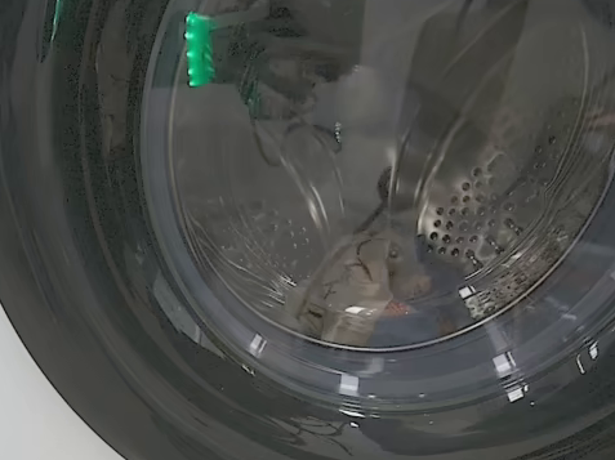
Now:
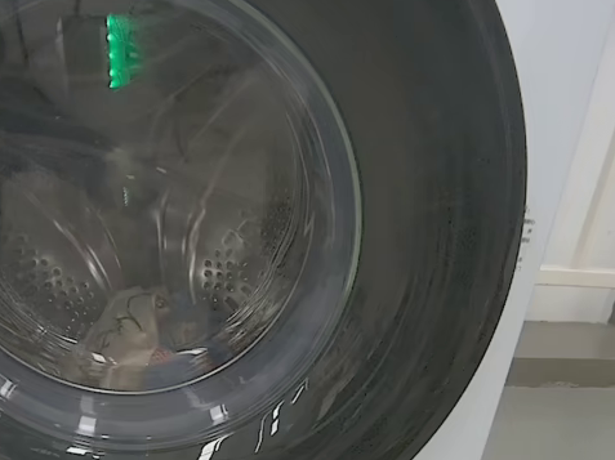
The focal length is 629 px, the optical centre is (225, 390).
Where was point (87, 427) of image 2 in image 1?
[307, 381]
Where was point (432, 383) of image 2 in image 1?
out of view
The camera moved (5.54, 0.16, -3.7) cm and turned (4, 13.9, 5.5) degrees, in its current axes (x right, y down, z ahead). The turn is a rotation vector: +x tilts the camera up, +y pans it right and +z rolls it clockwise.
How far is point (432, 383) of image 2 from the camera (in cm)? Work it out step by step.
Match in image 1: out of view, so can't triangulate
Estimated depth ≈ 40.9 cm
